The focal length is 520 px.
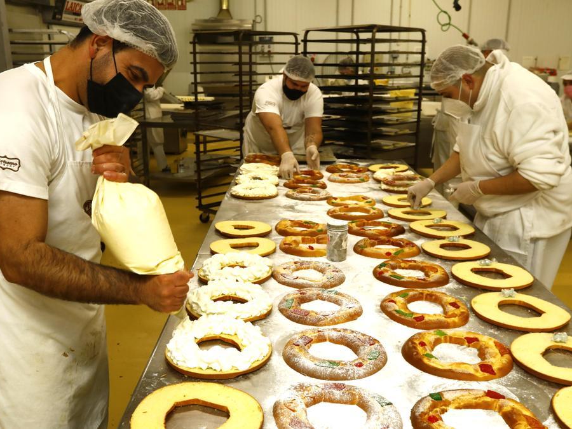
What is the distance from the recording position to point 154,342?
11.3 feet

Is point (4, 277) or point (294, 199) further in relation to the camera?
point (294, 199)

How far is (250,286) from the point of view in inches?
73.3

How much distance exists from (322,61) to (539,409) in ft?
31.7

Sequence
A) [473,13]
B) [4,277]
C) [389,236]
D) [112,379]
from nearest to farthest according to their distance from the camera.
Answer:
[4,277] → [389,236] → [112,379] → [473,13]

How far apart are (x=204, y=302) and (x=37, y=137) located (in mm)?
717

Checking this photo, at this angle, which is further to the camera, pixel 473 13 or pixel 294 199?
pixel 473 13

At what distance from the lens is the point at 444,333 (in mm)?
1601

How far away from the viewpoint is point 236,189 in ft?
10.8

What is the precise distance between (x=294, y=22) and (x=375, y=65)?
6367mm

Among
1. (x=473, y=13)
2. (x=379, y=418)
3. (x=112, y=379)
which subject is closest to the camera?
(x=379, y=418)

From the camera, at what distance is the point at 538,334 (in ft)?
5.24

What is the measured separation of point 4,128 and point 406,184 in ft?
8.62

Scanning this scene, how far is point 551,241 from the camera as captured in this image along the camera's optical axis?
107 inches

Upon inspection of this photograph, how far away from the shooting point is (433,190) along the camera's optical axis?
11.3 ft

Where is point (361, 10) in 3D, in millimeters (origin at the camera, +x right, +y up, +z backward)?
(1508, 4077, -10331)

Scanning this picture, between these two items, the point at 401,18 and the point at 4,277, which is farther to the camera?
the point at 401,18

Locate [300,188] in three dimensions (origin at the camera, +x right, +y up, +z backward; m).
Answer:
(0.09, 0.17, -3.38)

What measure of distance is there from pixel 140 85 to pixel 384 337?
1080 mm

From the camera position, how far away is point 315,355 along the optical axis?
1.54 metres

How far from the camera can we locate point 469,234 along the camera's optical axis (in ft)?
8.43

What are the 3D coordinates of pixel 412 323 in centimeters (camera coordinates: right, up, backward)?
(41, -36, -168)

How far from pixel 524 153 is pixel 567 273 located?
105 inches
